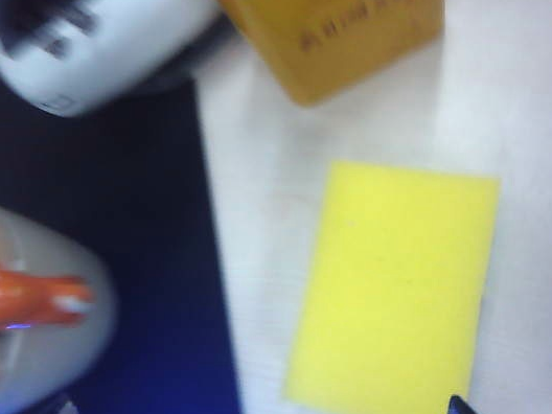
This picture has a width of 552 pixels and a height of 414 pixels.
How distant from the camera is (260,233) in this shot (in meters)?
0.233

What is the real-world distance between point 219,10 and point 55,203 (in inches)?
5.44

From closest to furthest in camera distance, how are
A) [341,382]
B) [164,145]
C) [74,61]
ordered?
[341,382], [74,61], [164,145]

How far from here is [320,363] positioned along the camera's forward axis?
18.1 cm

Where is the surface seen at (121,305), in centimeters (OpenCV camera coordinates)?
(-7.9, 5.1, 24.8)

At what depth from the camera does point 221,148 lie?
25.0cm

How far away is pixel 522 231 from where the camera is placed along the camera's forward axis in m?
0.194

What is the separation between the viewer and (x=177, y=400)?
229mm

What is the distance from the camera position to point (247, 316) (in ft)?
0.746

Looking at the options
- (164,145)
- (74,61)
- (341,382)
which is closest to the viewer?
(341,382)

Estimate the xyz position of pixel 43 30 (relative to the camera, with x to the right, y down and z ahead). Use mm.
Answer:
(-105, -79, 224)

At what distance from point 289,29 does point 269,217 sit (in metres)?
0.089

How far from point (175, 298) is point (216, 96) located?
0.107 m

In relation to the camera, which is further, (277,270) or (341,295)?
(277,270)

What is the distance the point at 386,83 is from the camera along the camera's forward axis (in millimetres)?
227

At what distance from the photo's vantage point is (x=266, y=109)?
24.5cm

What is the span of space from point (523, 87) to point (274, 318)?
0.152m

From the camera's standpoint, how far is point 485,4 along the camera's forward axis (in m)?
0.217

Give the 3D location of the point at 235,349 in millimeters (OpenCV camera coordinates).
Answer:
(-19, 68, 226)

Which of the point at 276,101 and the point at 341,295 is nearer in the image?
the point at 341,295

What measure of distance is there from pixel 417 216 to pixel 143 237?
0.469ft

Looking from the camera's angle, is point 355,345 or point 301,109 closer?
point 355,345

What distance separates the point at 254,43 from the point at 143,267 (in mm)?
126
